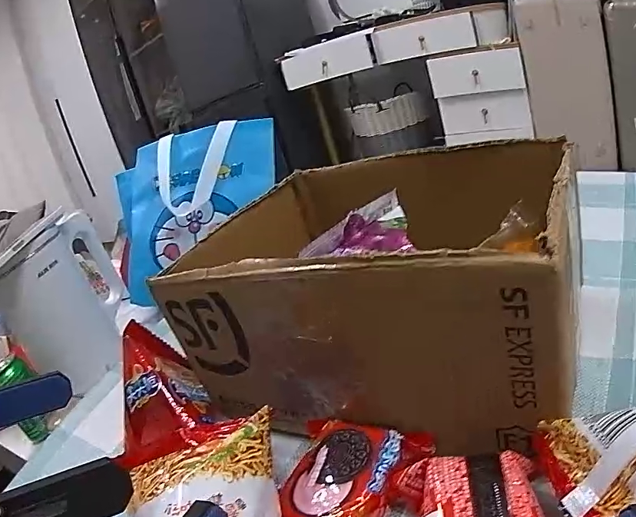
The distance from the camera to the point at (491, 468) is 14.9cm.
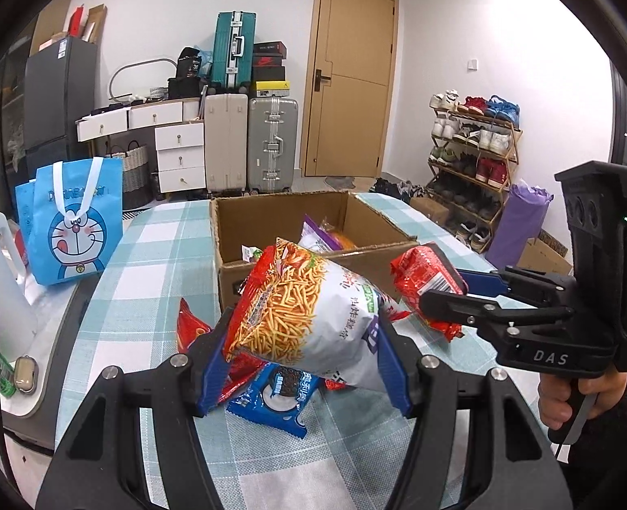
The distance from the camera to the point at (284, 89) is 155.7cm.
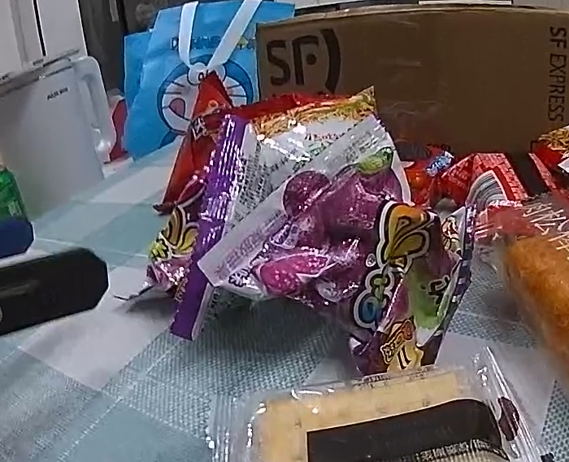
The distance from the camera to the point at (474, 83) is 25.0cm.
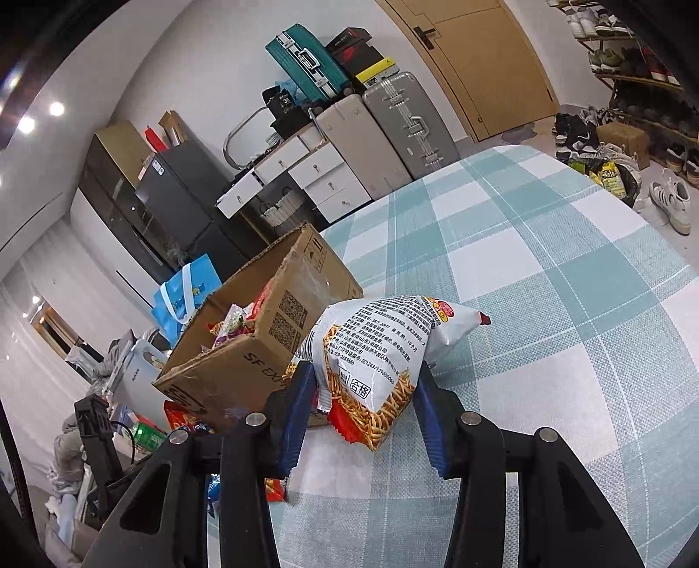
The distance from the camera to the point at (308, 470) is 17.9cm.
